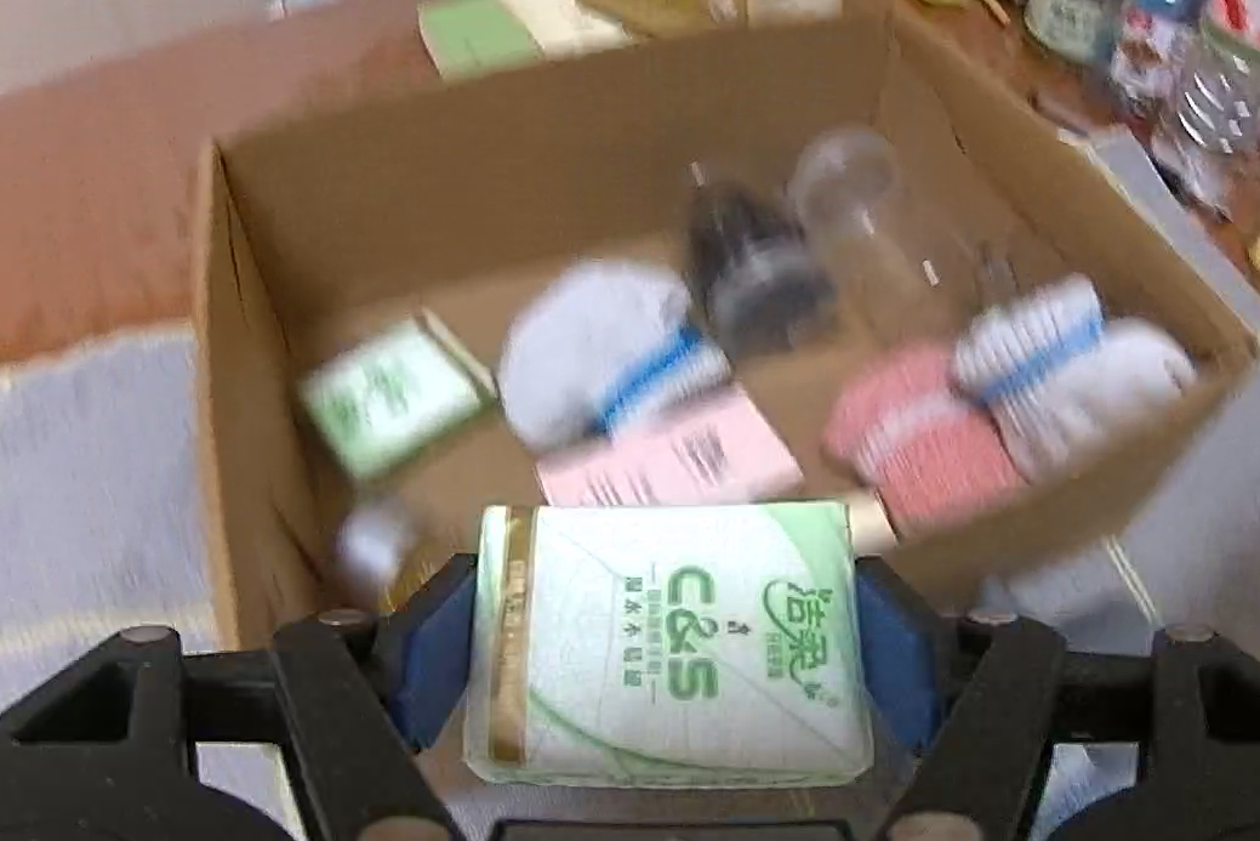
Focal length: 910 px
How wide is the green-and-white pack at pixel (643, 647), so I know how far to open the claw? About 5.7 cm
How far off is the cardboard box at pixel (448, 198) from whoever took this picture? About 34.8 cm
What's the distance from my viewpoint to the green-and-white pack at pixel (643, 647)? About 12.7 cm
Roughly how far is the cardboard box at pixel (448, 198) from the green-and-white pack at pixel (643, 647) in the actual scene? About 25.9 cm
